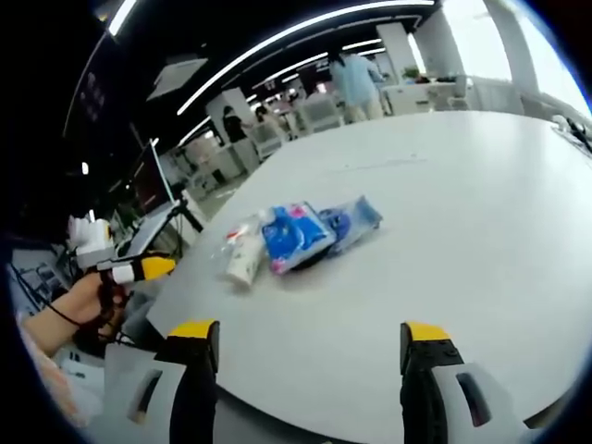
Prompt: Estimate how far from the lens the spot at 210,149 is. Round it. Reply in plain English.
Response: 366 centimeters, roughly.

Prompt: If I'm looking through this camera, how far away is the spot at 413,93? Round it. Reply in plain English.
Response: I'd estimate 216 centimeters.

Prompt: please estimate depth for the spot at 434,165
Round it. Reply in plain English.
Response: Somewhere near 39 centimeters.

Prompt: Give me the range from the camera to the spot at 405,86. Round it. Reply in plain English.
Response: 212 centimeters or so.

